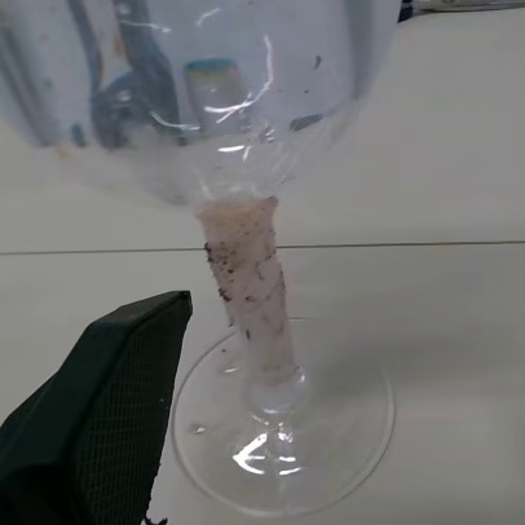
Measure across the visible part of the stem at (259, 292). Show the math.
Real size: about 1.5 cm
Edges: (221, 297), (284, 289)
Apparent size = sqrt((284 - 221)^2 + (297 - 289)^2) = 64 px
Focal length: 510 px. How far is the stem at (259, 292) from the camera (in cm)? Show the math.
Depth = focal length * real size / apparent size = 510 * 1.5 / 64 = 12.0 cm
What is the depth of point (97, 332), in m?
0.07
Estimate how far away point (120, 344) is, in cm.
7.1
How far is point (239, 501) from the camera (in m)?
0.15
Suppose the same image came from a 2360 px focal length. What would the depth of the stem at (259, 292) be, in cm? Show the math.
Depth = focal length * real size / apparent size = 2360 * 1.5 / 64 = 55.3 cm
